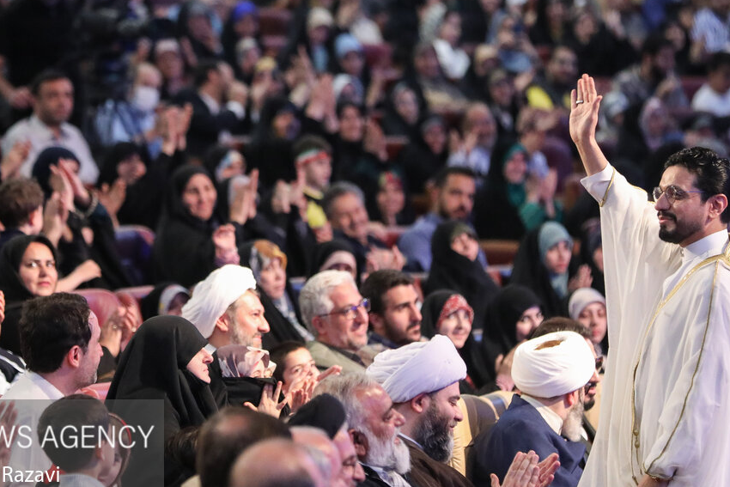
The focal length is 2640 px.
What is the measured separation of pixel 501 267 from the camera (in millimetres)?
14934

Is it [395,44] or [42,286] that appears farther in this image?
[395,44]

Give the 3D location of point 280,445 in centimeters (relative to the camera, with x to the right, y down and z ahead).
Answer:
(-15, 35, 458)

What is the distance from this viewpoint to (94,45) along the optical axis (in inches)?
630

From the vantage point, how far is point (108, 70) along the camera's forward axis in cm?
1612

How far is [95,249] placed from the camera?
12.1 m

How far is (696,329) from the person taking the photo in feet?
22.6

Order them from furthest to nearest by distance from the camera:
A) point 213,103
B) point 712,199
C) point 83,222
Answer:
point 213,103 > point 83,222 > point 712,199

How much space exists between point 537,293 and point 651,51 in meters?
7.53

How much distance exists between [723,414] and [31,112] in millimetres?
8308

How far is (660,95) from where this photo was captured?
19.7 metres

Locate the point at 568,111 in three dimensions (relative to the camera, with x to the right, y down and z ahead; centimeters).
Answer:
(143, -93, 1866)

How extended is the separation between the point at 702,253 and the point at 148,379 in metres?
1.58

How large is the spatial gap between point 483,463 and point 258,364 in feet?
2.70

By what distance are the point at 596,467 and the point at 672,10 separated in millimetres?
15237

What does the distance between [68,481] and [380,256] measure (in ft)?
21.1

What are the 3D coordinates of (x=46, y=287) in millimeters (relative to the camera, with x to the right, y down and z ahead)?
(-1148, 158, 9509)

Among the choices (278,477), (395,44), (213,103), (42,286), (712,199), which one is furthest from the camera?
(395,44)

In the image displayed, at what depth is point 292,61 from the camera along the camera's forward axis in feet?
59.5

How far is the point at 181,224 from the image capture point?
12.2 metres

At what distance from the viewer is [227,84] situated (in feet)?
55.2

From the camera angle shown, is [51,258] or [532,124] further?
[532,124]

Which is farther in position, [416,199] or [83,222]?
[416,199]
